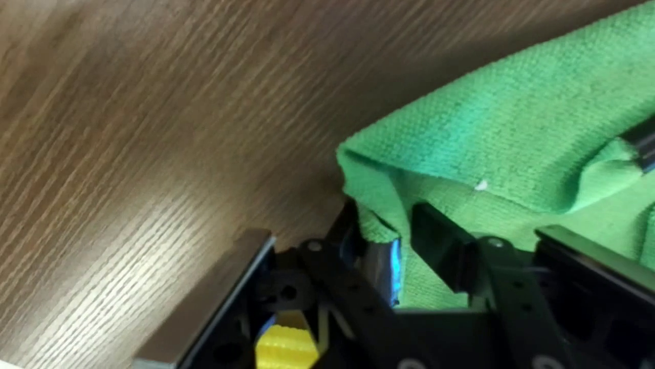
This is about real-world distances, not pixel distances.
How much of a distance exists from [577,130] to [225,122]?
13.4cm

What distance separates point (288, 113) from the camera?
5.67 inches

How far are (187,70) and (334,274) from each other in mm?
88

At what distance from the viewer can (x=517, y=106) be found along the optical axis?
0.138 m

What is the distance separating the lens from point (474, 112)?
0.446ft

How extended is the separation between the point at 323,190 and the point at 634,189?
0.131m

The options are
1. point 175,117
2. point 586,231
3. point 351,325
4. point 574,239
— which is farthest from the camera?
point 586,231

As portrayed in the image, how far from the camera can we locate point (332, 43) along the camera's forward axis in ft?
0.437

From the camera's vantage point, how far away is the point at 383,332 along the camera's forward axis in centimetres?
7.8

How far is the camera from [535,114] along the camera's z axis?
140mm

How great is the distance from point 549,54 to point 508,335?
0.331 ft

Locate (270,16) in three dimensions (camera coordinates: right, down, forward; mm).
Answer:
(-19, -57, 127)

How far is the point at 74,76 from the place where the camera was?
0.131 metres

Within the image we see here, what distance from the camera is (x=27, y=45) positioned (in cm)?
12.6

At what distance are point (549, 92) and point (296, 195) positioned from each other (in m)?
0.104

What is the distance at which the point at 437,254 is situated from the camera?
0.396 feet

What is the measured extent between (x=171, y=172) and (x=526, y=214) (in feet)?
0.485

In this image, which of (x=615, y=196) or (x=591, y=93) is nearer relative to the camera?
(x=591, y=93)

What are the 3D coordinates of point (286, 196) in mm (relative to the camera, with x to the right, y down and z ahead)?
(-18, 5, 161)

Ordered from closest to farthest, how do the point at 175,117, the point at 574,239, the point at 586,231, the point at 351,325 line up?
1. the point at 351,325
2. the point at 574,239
3. the point at 175,117
4. the point at 586,231

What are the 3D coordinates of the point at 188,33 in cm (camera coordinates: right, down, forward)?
(-4.7, -5.2, 12.8)

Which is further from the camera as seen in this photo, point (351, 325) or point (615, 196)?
point (615, 196)
